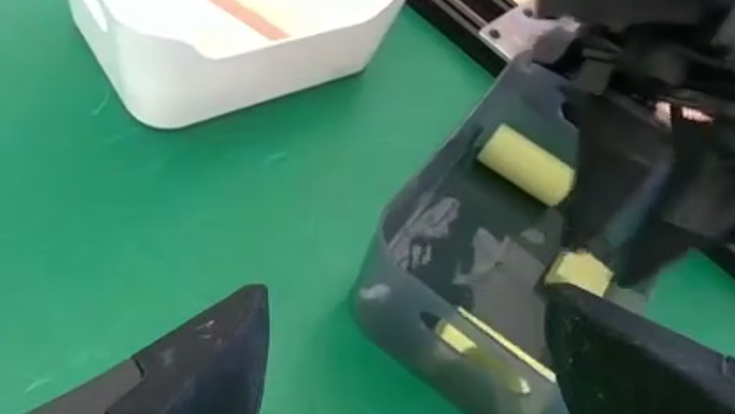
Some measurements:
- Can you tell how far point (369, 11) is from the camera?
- In this image, the depth of point (369, 11) is roughly 35.1 cm.
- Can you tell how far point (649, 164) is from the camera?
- In this image, the depth of point (649, 164) is roughly 25.8 cm.
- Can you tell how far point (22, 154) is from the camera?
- In this image, the depth of point (22, 154) is roughly 30.1 cm.
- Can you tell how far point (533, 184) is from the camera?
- In this image, the depth of point (533, 184) is roughly 36.6 cm.
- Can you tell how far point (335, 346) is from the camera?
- In this image, the depth of point (335, 346) is roughly 29.6 cm.
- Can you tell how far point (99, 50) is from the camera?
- In this image, the depth of point (99, 50) is roughly 32.8 cm.
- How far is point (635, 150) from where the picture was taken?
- Point (635, 150) has a depth from the camera of 25.8 cm.
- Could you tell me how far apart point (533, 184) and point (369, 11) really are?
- The distance of point (533, 184) from point (369, 11) is about 14.9 cm.
